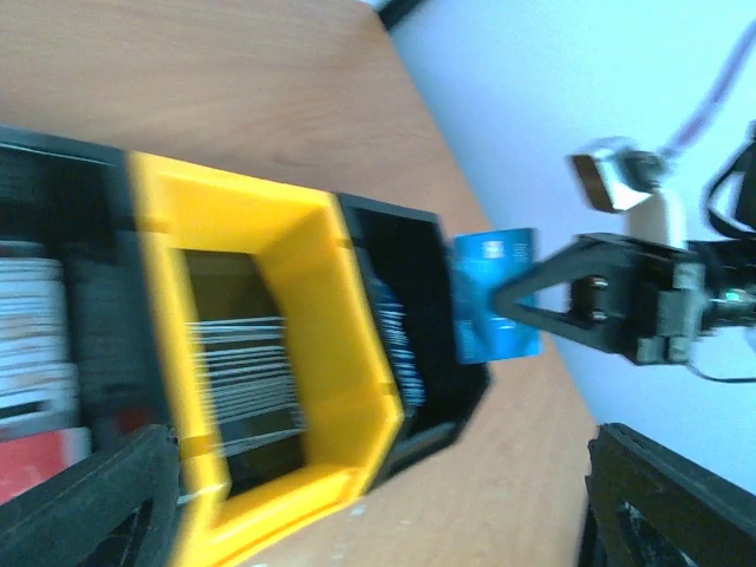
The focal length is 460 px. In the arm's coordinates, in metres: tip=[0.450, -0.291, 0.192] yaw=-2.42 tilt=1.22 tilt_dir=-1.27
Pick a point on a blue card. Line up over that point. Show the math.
Blue card: pixel (489, 259)
Going straight down, the gripper lands at: (75, 524)
Offset right in the image ≈ 0.148 m
Offset up in the image ≈ 0.155 m
Image right, in the arm's axes = (cos(yaw), sin(yaw)) = (cos(-2.42), sin(-2.42)) = (-0.751, -0.661)
Image up, in the arm's axes = (-sin(yaw), cos(yaw)) = (0.661, -0.751)
Move = offset right * image right + offset up * image up = 0.148 * (-0.751, -0.661) + 0.155 * (0.661, -0.751) = (-0.009, -0.214) m
Target = tip + move = (0.450, -0.291) + (-0.009, -0.214) = (0.441, -0.505) m
Length of the move = sqrt((-0.009)^2 + (-0.214)^2) = 0.214 m
Already lined up (within 0.02 m)? 0.214 >= 0.02, so no
